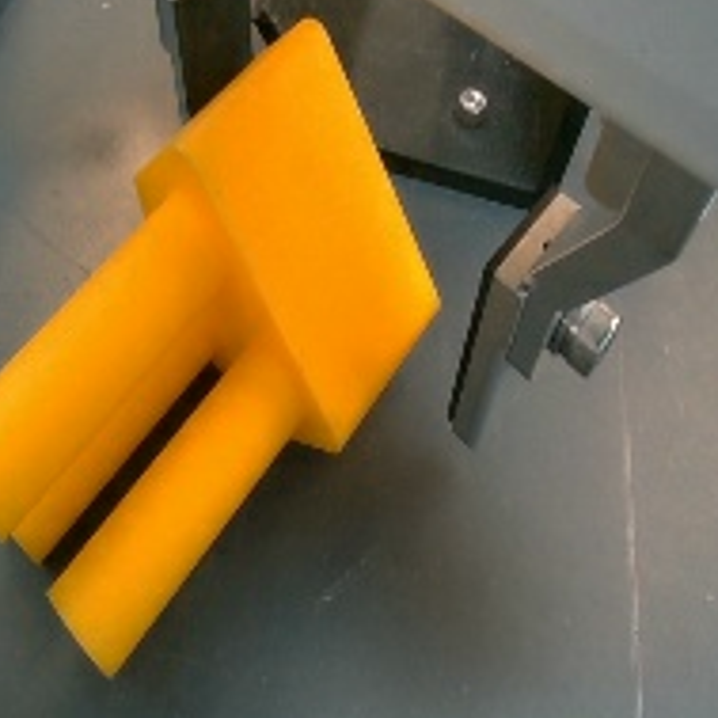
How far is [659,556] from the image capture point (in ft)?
0.531

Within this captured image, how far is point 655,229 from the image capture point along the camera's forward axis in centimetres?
9.0

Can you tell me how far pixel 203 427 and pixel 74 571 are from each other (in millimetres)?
33

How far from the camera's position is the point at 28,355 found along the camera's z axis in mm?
105

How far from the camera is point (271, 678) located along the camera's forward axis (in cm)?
13.4

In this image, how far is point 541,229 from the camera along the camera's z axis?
0.110 m

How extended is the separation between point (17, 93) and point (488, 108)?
174 mm

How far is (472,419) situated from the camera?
136mm

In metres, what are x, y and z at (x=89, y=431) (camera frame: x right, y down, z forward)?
(-0.052, 0.010, 0.109)

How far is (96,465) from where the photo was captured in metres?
0.135

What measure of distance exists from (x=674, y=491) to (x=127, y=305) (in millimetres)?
149

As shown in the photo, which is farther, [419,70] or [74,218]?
[419,70]

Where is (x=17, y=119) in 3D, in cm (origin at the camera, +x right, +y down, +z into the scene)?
(-12.2, -6.4, 20.1)

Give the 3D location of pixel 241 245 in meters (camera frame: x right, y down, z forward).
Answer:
(-0.024, -0.017, 0.120)

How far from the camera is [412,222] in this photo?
0.666 ft

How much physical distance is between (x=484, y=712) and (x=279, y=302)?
0.085m

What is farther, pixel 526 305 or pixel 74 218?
pixel 74 218

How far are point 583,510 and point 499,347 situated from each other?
65 mm

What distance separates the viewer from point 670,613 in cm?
15.5

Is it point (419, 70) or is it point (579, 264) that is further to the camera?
point (419, 70)

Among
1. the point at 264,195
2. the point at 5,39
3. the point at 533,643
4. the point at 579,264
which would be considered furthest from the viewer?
the point at 5,39

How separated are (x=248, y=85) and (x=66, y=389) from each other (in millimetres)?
59

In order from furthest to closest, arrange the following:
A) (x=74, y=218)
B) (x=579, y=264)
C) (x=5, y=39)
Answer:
(x=5, y=39)
(x=74, y=218)
(x=579, y=264)
